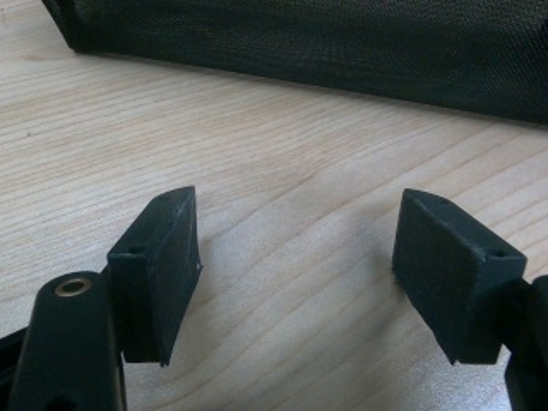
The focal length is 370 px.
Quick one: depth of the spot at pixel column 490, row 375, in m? It's about 0.094 m away.
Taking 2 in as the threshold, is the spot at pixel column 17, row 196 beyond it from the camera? Yep
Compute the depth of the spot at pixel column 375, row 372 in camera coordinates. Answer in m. 0.094 m, roughly.
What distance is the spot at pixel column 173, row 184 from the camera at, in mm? About 118 mm.
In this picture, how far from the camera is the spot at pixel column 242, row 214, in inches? Roughly 4.5 in from the viewpoint.
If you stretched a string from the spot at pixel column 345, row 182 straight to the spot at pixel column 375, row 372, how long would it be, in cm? It's about 5.7 cm.
